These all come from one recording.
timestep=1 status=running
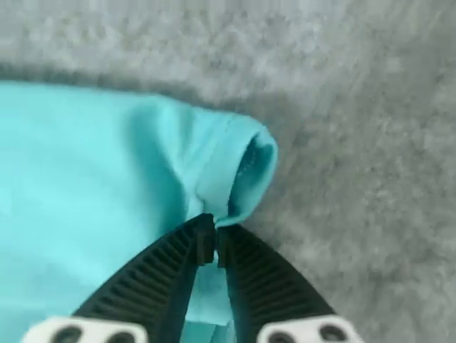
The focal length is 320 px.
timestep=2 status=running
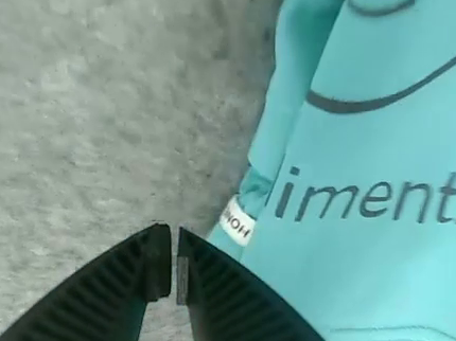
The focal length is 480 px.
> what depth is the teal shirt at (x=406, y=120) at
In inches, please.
5.8 inches from the camera.
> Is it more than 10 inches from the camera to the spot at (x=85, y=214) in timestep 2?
No
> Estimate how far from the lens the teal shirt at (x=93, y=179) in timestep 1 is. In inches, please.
Its depth is about 4.7 inches.
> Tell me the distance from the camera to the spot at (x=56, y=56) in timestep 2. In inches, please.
I'd estimate 5.9 inches.
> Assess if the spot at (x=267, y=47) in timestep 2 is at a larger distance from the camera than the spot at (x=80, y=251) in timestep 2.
No
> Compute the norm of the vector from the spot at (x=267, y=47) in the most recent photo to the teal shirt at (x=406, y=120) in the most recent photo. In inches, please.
I'd say 1.9 inches.
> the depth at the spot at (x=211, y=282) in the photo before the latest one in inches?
Around 5.0 inches.
